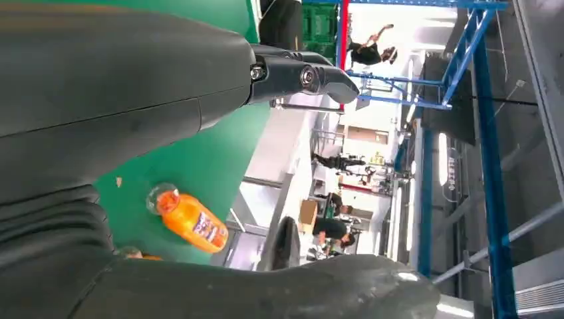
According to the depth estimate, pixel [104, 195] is 18.4 in from the camera.
